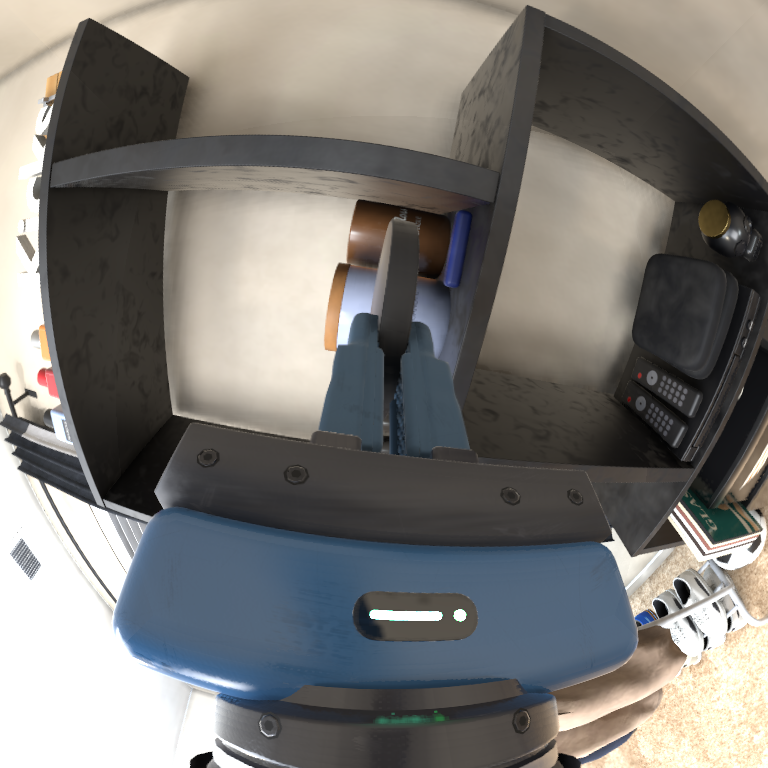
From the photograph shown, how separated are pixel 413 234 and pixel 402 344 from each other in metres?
0.050

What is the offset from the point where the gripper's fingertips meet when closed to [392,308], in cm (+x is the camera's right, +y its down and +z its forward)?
(0.2, -1.1, -2.6)

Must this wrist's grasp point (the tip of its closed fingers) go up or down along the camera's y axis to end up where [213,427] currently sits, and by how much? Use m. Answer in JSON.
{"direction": "down", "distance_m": 0.027}

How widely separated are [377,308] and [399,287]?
0.031 meters

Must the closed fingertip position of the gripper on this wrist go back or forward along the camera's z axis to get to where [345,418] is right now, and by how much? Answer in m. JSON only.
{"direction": "back", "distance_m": 0.064}

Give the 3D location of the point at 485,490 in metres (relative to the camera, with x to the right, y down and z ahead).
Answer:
(0.021, 0.022, 0.065)

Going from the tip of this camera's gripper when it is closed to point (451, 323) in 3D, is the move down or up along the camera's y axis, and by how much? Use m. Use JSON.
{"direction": "up", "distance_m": 0.036}

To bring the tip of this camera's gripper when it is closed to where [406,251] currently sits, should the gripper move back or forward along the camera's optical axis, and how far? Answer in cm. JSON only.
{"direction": "back", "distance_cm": 2.1}

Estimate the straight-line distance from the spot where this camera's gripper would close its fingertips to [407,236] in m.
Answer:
0.049

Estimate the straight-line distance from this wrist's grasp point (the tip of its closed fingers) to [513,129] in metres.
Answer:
0.191

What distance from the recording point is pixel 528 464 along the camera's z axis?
0.316 m

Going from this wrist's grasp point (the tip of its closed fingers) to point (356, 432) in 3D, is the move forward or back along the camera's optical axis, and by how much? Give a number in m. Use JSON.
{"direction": "back", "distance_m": 0.067}

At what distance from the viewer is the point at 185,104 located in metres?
0.343

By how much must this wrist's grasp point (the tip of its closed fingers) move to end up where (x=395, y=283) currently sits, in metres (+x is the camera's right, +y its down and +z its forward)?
(0.003, -0.021, -0.026)

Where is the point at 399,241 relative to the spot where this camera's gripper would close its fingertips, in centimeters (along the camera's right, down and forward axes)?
(0.5, -4.1, -2.0)

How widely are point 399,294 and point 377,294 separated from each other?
0.050 meters

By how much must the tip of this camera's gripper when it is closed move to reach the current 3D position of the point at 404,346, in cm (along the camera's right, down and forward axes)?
(0.7, 0.3, -2.2)

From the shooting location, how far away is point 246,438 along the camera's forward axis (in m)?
0.065

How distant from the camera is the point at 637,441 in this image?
15.45 inches

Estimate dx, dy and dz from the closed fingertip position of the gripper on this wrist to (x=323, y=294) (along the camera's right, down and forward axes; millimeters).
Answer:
(-92, -117, 343)
